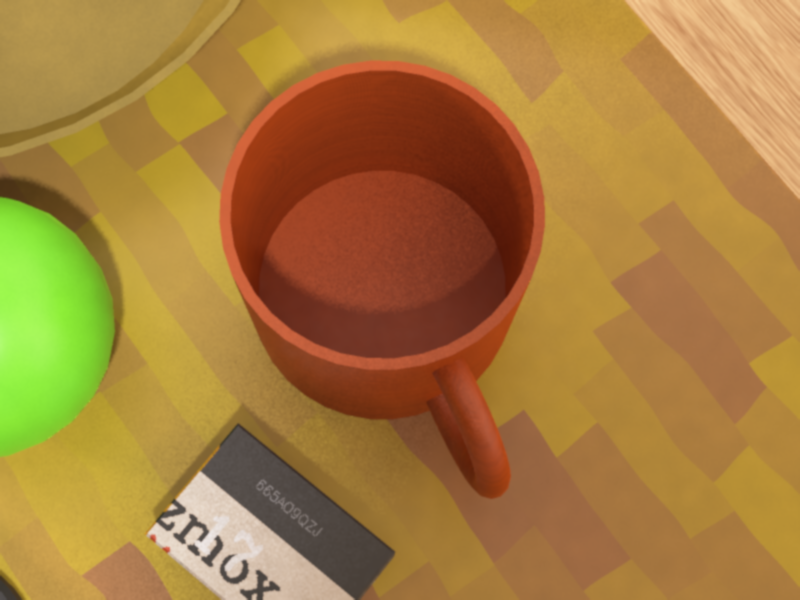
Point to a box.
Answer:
[266,530]

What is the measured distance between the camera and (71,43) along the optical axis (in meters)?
0.424

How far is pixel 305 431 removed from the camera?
395 millimetres

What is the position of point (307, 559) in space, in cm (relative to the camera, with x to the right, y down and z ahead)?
(-2.7, 7.6, 35.6)

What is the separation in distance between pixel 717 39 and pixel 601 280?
0.820 m

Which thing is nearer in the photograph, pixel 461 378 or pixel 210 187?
pixel 461 378

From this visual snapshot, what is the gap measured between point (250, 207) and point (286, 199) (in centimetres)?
3.8

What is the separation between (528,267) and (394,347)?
0.086 m

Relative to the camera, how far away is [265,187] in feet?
1.210

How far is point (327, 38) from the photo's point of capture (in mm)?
431

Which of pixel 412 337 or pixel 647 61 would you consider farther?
pixel 647 61

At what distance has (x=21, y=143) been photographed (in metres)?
0.371

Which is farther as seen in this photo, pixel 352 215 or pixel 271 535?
pixel 352 215

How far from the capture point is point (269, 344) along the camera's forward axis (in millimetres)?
357

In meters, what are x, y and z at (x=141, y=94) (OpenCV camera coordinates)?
(-0.080, -0.064, 0.376)

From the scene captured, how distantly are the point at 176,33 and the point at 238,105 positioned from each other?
34mm

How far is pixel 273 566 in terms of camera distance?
0.355 metres

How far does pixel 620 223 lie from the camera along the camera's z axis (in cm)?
41.5
